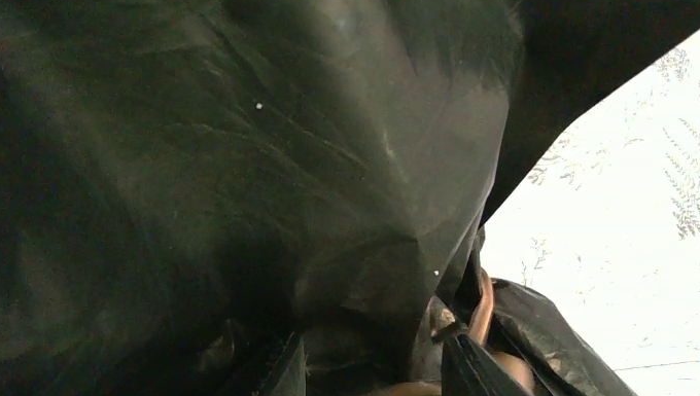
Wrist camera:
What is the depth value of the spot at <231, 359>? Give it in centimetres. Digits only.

9.2

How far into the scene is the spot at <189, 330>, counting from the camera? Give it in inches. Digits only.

3.4

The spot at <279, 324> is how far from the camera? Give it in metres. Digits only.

0.095

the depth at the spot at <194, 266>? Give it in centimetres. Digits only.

8.5

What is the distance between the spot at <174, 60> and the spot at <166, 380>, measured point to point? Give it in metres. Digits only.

0.060

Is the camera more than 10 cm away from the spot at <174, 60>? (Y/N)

N.

